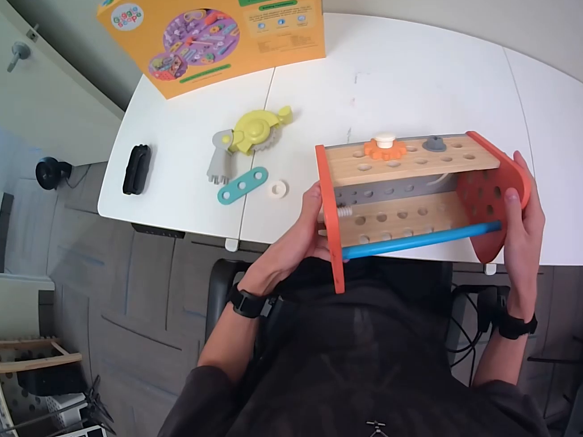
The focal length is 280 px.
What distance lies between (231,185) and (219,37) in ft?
0.983

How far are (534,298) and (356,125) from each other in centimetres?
43.1

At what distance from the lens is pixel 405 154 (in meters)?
0.313

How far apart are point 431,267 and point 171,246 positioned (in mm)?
1192

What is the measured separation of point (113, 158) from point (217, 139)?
1.083 ft

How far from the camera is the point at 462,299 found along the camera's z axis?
0.554m

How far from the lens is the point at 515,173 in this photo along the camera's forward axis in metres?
0.242

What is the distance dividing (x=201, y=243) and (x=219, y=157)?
2.925ft

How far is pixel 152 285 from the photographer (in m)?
1.286

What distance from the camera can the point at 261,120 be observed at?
0.483m

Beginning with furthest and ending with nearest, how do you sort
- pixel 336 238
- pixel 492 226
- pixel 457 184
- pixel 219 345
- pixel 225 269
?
1. pixel 225 269
2. pixel 457 184
3. pixel 219 345
4. pixel 492 226
5. pixel 336 238

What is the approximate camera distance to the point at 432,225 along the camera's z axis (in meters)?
0.396

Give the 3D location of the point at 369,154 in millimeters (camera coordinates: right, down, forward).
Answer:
(95, -78, 321)

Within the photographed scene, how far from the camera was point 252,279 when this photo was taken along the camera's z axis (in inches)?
14.20

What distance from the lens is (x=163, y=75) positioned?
498mm

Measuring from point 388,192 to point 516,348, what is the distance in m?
0.325

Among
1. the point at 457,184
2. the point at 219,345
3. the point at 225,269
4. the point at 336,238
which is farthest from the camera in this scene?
the point at 225,269

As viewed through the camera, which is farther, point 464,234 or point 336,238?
point 464,234

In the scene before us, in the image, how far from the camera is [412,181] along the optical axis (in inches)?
16.26

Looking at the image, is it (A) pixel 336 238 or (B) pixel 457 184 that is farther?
(B) pixel 457 184

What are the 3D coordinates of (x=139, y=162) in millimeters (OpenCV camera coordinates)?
(-352, -126, 553)

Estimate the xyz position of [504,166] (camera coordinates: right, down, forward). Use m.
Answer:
(0.264, -0.065, 0.262)
